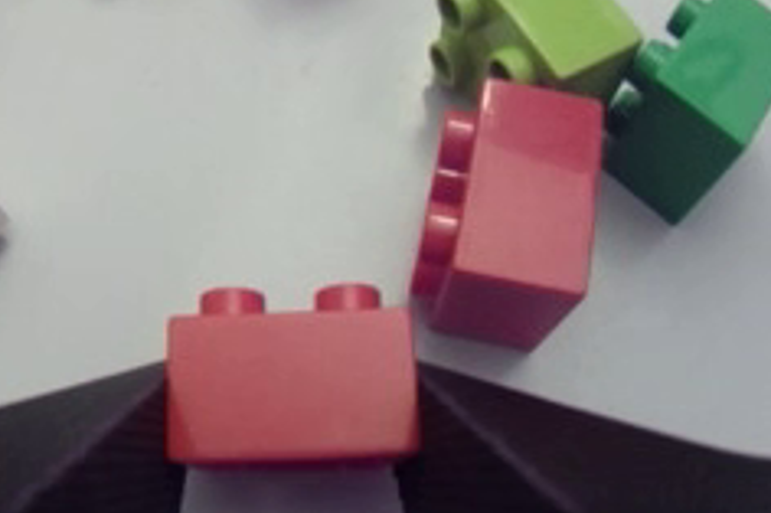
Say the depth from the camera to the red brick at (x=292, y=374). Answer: 3.5 inches
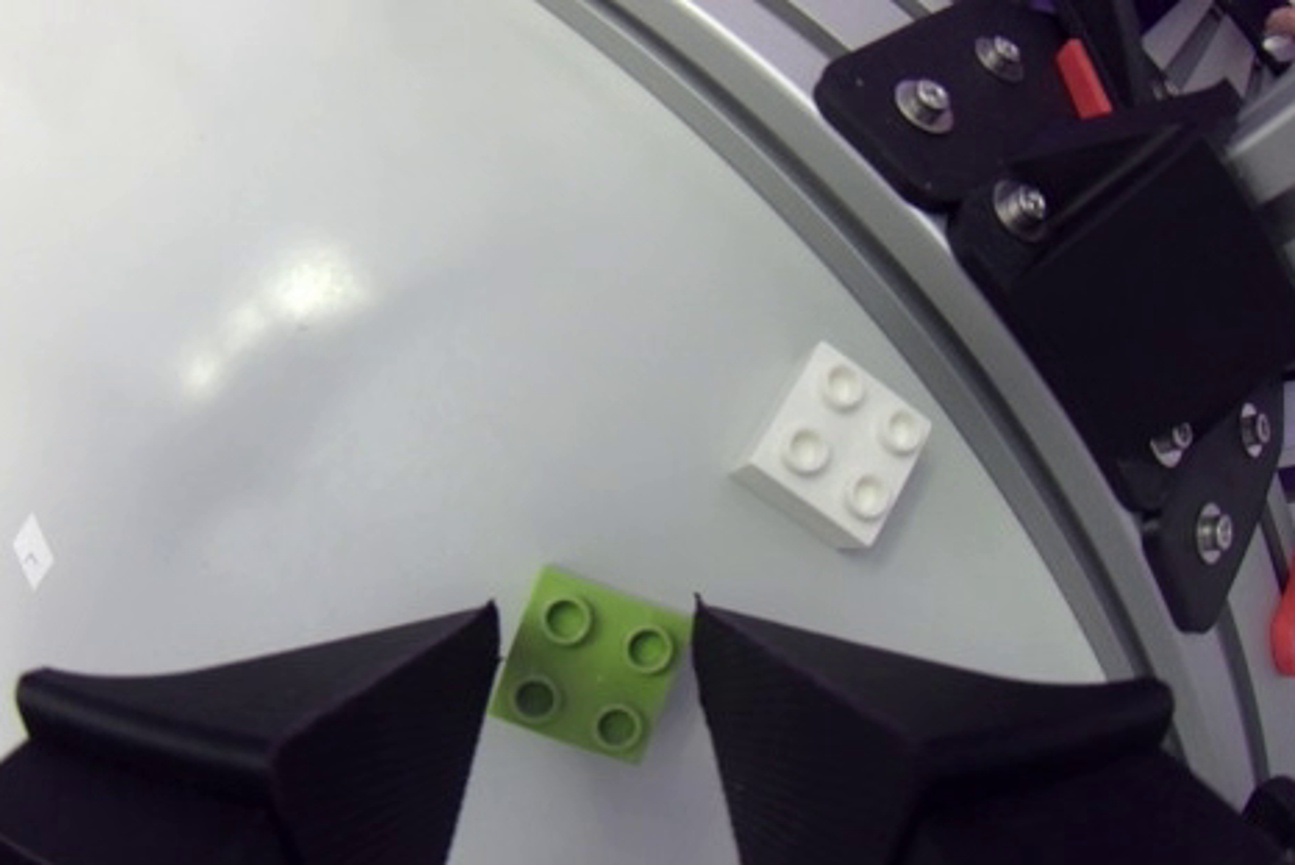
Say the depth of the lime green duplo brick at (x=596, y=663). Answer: 4.6 inches
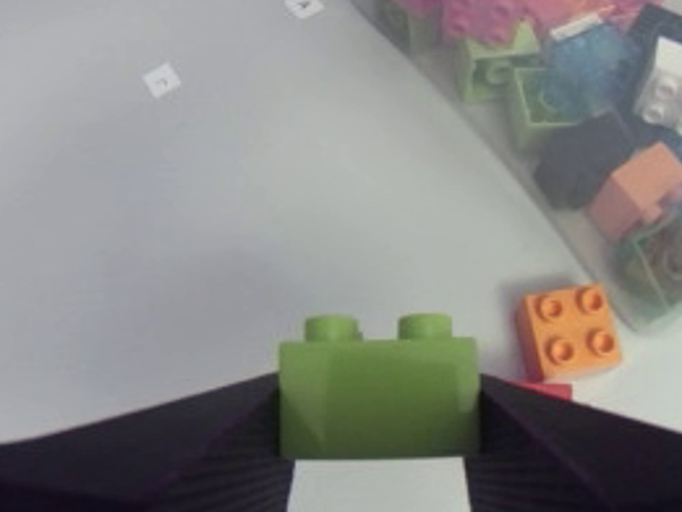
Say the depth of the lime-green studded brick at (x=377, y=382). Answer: 3.5 inches
